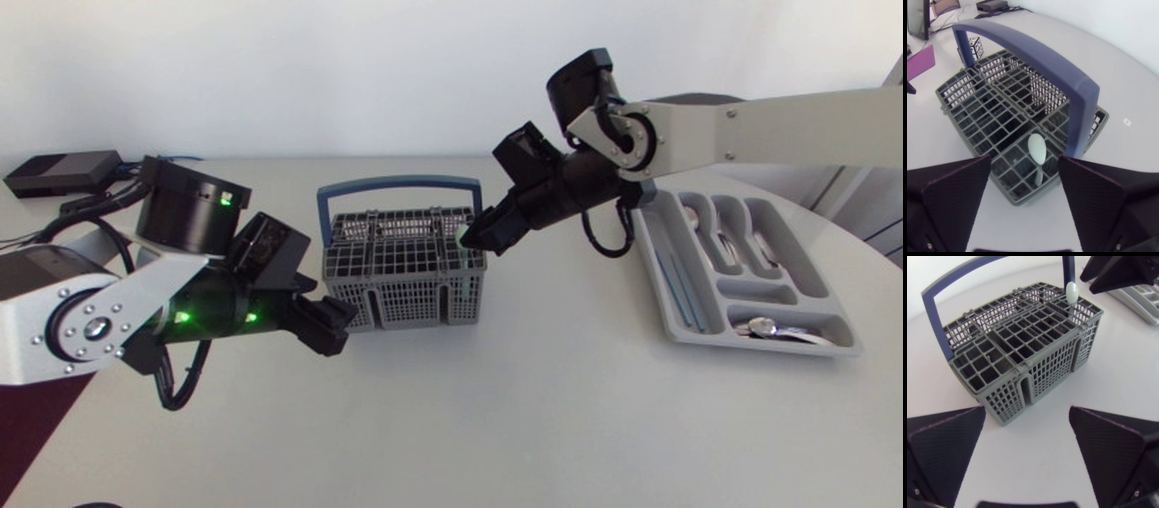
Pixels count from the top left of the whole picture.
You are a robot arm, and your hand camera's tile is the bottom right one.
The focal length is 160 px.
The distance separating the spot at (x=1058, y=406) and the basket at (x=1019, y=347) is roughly 5.2 inches.
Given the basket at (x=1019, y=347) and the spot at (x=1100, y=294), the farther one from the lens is the spot at (x=1100, y=294).
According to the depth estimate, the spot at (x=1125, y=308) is 16.1 inches from the camera.
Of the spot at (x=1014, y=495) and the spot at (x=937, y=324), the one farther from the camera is the spot at (x=1014, y=495).
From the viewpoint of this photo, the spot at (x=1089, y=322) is 7.4 inches away.
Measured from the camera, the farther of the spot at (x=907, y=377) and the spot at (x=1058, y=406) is the spot at (x=907, y=377).
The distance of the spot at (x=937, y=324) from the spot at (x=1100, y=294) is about 20.6 inches.
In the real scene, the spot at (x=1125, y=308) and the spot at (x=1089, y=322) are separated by 13.9 inches, point to point.
